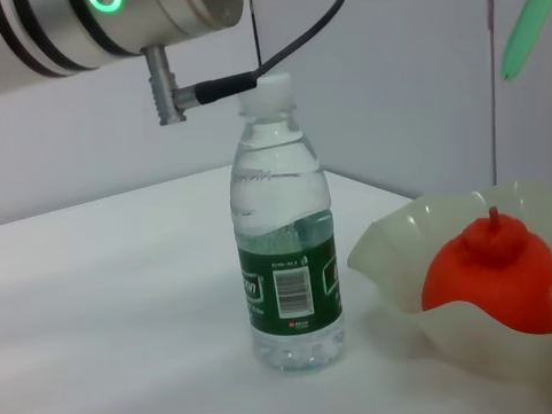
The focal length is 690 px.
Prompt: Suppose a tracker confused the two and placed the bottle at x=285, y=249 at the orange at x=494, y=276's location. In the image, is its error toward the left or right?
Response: right

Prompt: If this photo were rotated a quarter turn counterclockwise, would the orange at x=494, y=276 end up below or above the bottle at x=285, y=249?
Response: above

